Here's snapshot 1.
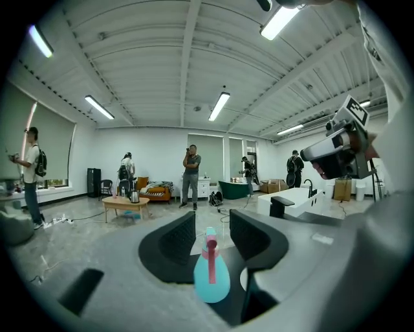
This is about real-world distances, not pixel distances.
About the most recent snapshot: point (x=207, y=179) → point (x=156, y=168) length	1.88 meters
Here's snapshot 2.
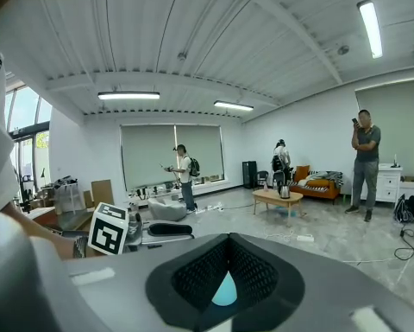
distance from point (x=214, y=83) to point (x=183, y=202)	3.37 meters
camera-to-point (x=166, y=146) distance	4.29 meters
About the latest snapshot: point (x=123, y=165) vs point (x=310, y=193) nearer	point (x=310, y=193)
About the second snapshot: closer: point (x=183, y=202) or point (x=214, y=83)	point (x=214, y=83)
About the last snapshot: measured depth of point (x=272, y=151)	4.02 meters
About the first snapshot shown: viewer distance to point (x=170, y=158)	3.49 meters
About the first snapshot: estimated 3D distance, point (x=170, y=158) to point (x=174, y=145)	0.52 meters
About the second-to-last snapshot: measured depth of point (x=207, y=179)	3.30 meters
